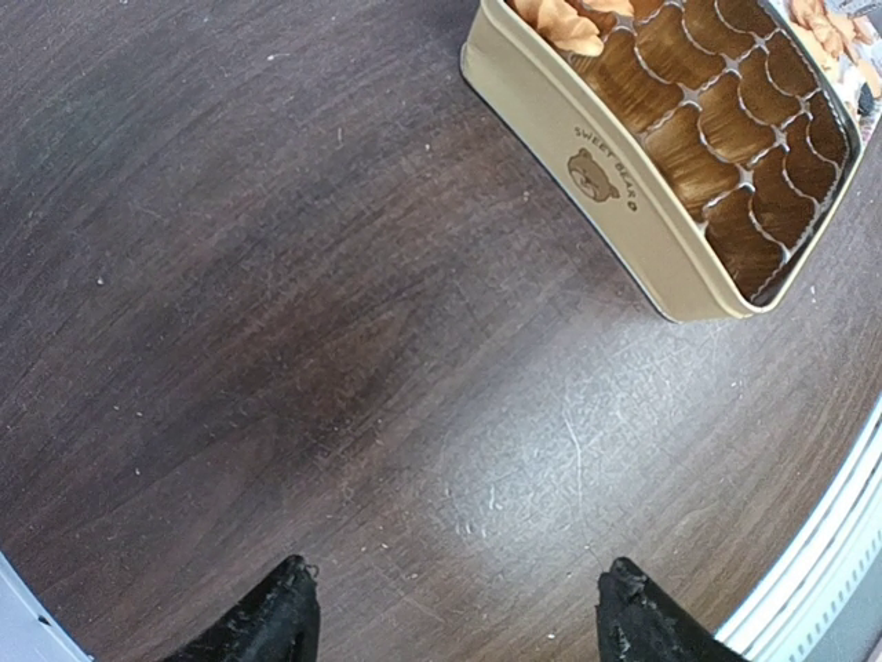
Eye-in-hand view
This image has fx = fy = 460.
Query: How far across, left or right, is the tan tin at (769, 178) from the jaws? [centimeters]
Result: right: 15.6
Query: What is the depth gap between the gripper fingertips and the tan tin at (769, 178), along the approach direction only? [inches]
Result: 5.5
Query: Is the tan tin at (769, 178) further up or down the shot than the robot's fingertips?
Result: up
